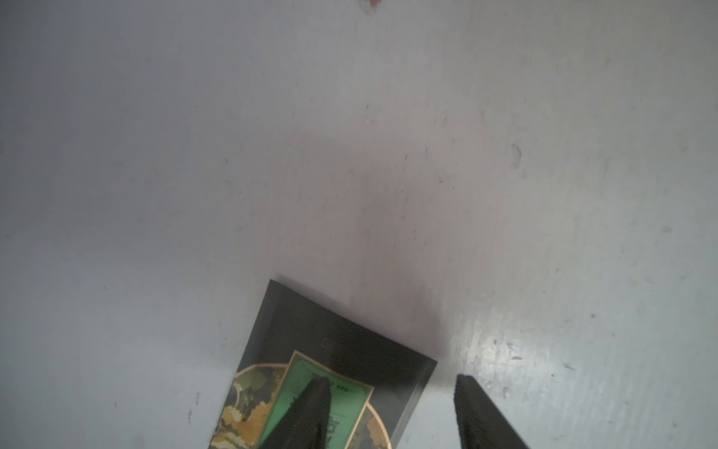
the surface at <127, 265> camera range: 120 mm
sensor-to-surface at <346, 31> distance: 95 mm
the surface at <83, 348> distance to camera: 129 mm
